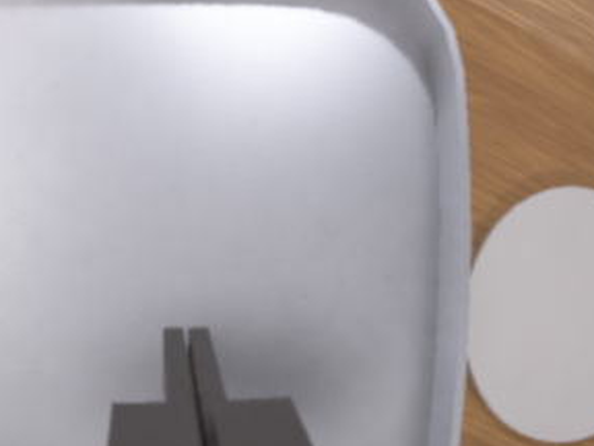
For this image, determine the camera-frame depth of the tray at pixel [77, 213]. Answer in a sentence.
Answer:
The tray at pixel [77, 213] has a depth from the camera of 0.225 meters.
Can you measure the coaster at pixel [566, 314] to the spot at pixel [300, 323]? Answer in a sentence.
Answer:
The distance of the coaster at pixel [566, 314] from the spot at pixel [300, 323] is about 0.110 meters.
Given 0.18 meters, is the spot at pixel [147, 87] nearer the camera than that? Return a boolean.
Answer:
False
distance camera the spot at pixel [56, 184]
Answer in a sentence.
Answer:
Seen from the camera, the spot at pixel [56, 184] lies at a depth of 0.226 meters.
